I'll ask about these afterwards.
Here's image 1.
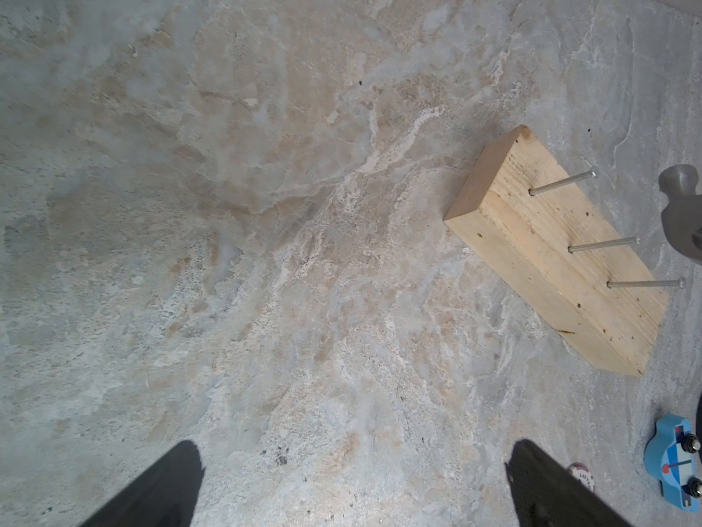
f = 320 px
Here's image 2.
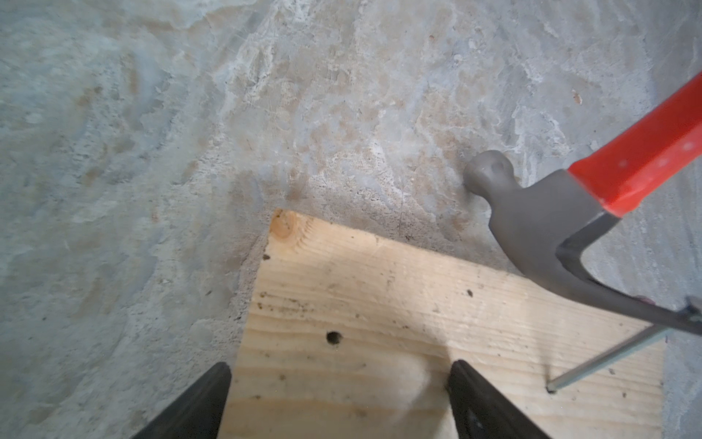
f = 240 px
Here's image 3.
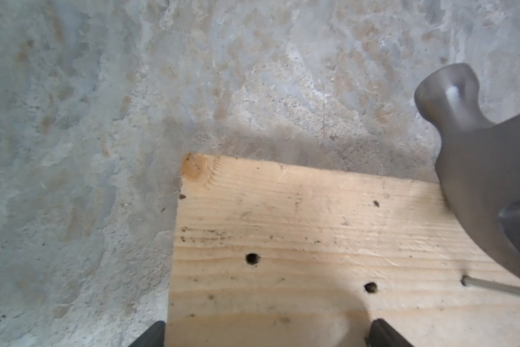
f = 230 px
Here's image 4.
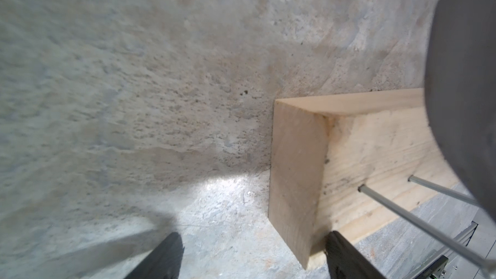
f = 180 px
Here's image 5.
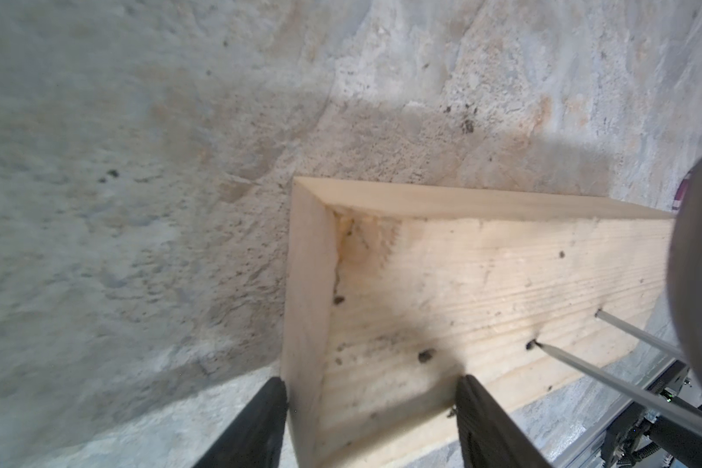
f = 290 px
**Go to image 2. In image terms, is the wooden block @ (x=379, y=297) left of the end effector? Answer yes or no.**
No

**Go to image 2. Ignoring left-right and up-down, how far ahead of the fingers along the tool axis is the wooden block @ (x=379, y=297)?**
0.009 metres

